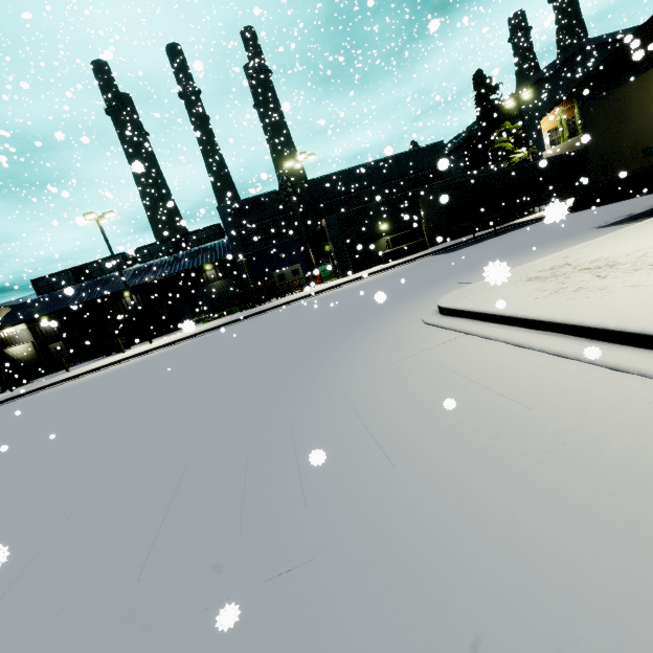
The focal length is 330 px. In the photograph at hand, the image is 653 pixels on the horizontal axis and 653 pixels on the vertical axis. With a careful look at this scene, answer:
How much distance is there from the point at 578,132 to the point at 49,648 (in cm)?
3693

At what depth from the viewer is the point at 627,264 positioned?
221 inches

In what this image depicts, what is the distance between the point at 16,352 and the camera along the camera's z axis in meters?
34.8

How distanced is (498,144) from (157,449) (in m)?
35.8

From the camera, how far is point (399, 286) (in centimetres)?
1407

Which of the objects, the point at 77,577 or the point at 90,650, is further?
the point at 77,577

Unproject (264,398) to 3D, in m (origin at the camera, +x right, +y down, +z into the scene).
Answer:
(-1.09, 1.25, 5.86)

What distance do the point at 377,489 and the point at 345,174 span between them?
119 feet

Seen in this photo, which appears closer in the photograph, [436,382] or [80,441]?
[436,382]

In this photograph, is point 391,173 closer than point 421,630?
No

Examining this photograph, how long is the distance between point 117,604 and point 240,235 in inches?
1327

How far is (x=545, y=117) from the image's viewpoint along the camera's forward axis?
2827 cm

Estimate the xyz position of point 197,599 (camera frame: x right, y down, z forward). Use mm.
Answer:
(-881, 1858, 2304)

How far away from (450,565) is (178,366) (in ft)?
39.8

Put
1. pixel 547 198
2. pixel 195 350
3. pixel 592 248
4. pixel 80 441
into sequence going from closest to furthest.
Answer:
pixel 80 441, pixel 592 248, pixel 195 350, pixel 547 198

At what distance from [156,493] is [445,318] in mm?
5583

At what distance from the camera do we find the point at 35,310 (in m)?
33.8

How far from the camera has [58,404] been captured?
13.1 m

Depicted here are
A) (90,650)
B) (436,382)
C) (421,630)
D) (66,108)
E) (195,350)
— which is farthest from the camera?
(195,350)

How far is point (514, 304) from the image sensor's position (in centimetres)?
549

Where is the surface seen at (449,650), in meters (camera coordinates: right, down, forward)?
(0.57, 1.50, 1.57)

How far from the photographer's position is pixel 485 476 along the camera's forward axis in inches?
99.0

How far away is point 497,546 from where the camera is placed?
1.96 metres
